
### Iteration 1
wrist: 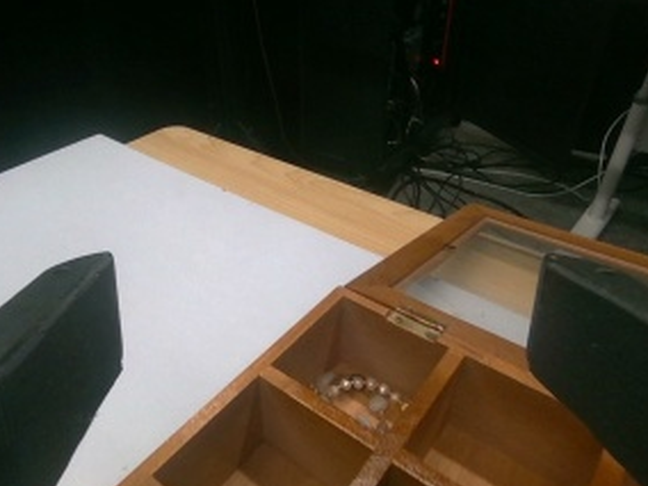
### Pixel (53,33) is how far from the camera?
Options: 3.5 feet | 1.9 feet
3.5 feet


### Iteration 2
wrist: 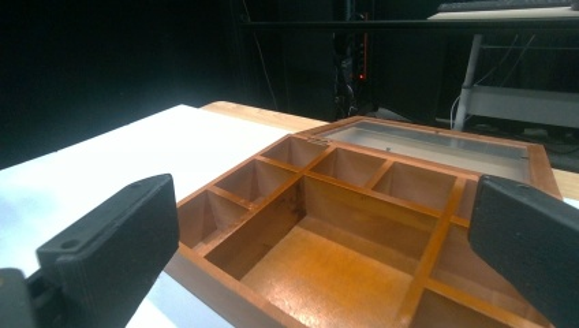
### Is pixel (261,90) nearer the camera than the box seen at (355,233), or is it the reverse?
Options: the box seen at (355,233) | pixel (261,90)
the box seen at (355,233)

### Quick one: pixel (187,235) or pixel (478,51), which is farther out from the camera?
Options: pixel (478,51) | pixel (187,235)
pixel (478,51)

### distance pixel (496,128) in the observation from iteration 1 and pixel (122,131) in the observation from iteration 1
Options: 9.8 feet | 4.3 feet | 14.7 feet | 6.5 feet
4.3 feet

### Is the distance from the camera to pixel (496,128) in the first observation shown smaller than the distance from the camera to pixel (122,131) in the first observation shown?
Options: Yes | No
No

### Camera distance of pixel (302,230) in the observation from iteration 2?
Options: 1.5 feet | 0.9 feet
0.9 feet

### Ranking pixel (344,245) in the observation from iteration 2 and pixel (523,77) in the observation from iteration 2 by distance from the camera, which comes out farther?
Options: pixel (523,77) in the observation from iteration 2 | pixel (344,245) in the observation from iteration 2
pixel (523,77) in the observation from iteration 2

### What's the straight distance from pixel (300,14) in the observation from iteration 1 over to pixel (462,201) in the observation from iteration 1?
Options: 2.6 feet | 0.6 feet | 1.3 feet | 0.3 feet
2.6 feet

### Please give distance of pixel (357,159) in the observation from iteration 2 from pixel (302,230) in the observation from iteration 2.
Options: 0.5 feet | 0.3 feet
0.3 feet

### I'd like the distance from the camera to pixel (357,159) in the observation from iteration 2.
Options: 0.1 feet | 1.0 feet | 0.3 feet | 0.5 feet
1.0 feet

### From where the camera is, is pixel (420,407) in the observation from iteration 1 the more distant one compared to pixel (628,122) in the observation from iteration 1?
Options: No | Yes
No

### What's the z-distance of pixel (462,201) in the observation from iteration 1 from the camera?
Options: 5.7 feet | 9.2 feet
5.7 feet

